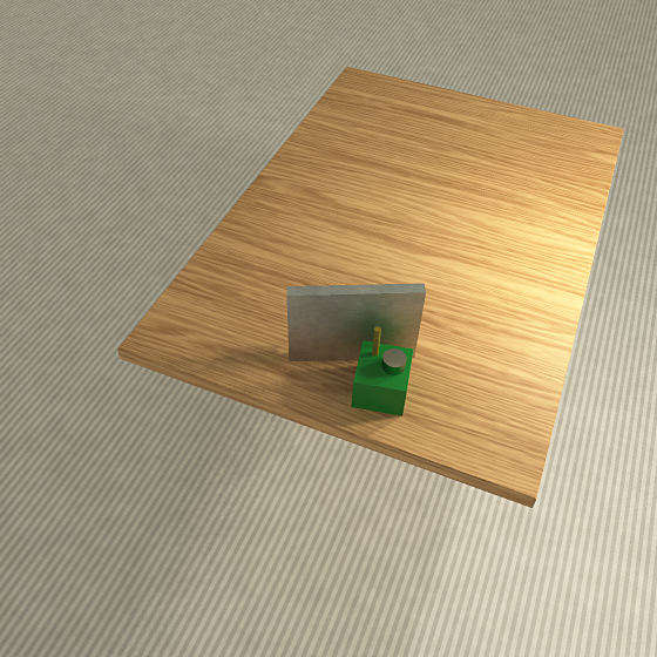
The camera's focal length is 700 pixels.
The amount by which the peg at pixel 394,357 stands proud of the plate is 2.1 centimetres.
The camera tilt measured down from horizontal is 48°.
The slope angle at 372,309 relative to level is 90°.
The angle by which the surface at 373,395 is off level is 90°.
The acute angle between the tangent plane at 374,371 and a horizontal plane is 0°.
